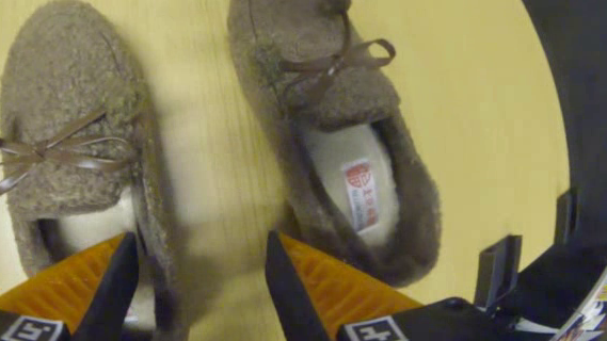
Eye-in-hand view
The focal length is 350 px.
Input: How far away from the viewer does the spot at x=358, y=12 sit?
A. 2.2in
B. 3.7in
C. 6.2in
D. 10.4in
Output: D
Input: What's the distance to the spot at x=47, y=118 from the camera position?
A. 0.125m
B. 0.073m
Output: A
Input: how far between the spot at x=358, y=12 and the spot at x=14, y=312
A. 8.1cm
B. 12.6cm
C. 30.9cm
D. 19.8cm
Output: C
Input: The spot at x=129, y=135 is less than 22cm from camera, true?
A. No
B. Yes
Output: B
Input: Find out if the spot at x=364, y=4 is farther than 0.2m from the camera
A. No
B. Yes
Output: B
